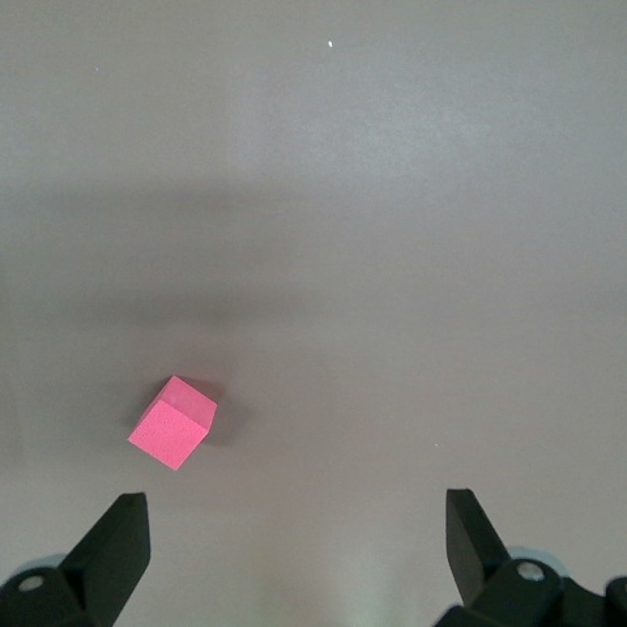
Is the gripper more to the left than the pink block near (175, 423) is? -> no
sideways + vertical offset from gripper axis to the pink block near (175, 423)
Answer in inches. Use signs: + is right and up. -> [-5.7, -3.6]
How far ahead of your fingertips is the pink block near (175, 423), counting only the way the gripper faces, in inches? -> 13.5
